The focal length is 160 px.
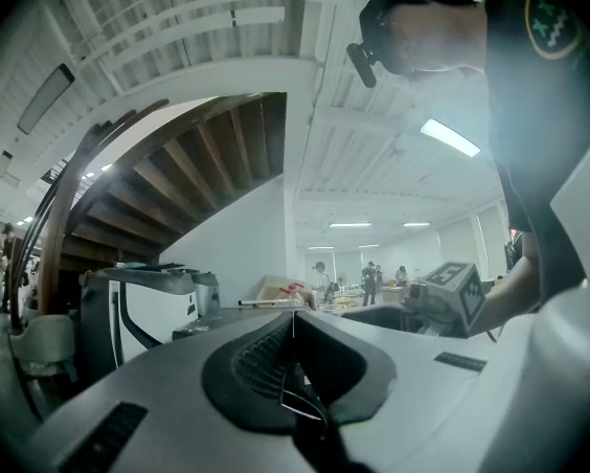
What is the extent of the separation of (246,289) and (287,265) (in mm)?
620

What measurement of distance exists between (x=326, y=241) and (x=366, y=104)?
3.538m

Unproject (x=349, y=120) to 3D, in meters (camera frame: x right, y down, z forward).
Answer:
(0.573, -1.187, 1.369)

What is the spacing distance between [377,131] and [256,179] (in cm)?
165.7

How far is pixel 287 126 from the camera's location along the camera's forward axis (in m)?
1.339

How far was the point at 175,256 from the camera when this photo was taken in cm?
178.1

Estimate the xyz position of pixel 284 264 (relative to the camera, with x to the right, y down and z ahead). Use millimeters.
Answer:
(-146, 372, 2079)

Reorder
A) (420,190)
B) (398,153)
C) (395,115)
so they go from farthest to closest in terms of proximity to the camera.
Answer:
(420,190) > (398,153) > (395,115)

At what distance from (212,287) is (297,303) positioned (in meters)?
0.895

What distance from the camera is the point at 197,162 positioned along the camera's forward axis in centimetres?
127.3

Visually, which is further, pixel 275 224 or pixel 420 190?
pixel 420 190

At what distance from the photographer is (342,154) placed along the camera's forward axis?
2.083 m

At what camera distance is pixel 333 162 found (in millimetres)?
2261

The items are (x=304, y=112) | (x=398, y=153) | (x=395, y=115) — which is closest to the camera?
(x=304, y=112)

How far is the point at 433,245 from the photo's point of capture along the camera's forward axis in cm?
410.7

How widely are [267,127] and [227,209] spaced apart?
118.5 cm

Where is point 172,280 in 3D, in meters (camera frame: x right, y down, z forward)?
(-0.684, 0.250, 0.722)

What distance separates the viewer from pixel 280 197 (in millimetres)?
2287

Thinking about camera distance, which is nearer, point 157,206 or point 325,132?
point 157,206

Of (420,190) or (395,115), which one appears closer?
(395,115)

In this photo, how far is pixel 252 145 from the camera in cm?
155.1

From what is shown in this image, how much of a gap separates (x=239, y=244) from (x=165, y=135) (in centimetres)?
146.5

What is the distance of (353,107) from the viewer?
4.422ft
